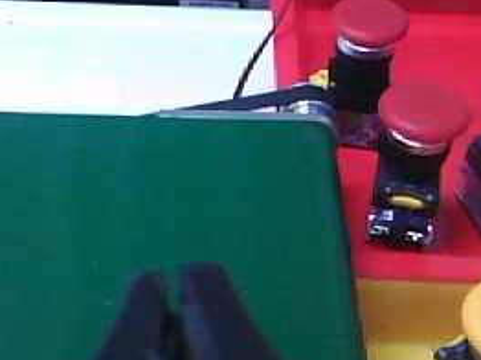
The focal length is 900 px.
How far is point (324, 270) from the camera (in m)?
0.331
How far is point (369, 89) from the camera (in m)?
0.450
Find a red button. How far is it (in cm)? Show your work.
Location: (425, 112)
Edges: (380, 112), (469, 112)
Size in pixels = 469 − 380 = 89 px
Real size ≈ 3.7 cm
Depth = focal length × real size / size in pixels = 900 × 3.7 / 89 = 37.4 cm
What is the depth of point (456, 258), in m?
0.381
